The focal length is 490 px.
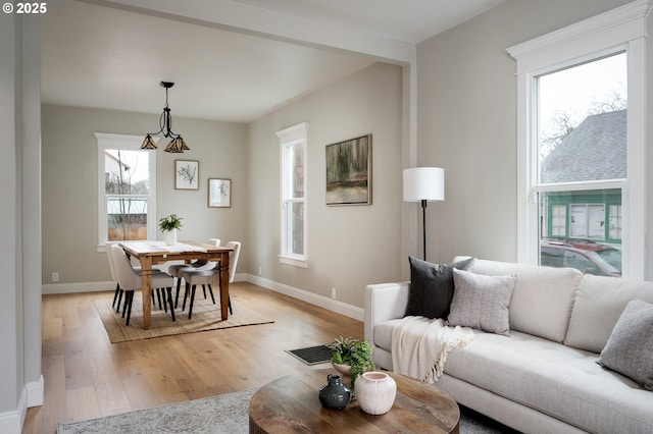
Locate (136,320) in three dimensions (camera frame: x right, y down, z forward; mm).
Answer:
(-2067, 1125, 5273)

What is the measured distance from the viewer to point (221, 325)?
16.6 ft

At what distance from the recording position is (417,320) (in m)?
3.17

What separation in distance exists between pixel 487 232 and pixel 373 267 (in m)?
1.64

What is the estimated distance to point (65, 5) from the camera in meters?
3.61

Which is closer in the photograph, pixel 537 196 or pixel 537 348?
pixel 537 348

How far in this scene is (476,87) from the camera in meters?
3.79

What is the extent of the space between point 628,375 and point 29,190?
336cm

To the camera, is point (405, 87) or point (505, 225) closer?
point (505, 225)

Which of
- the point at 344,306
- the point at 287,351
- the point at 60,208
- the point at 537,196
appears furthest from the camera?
the point at 60,208

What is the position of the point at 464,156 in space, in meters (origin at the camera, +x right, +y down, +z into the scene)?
(1.11, -0.49, 3.90)

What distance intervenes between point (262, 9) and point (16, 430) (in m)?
3.12

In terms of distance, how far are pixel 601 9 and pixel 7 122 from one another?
3.40 metres

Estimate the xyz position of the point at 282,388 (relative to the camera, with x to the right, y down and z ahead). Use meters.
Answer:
(-0.19, 0.73, 2.07)

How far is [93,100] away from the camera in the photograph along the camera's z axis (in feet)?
22.0

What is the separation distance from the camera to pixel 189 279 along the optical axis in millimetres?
5410

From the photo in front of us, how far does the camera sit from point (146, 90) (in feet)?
20.1

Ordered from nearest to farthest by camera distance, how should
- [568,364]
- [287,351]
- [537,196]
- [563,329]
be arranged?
[568,364], [563,329], [537,196], [287,351]

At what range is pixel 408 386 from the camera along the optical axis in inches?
83.0

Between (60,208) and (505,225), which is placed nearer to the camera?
(505,225)

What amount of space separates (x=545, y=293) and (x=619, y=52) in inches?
59.2

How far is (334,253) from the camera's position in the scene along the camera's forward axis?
5801mm

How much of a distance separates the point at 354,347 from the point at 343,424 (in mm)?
345
